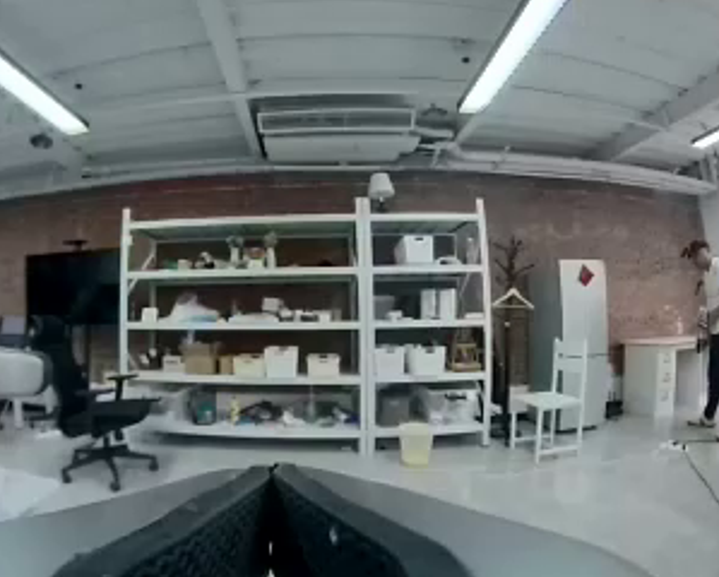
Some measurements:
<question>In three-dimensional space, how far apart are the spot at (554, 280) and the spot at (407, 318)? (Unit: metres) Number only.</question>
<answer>1.35</answer>
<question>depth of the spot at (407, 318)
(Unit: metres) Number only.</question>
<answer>3.14</answer>
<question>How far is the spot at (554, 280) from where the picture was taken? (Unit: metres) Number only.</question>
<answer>3.16</answer>
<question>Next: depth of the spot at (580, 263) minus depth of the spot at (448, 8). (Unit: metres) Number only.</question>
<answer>1.16</answer>
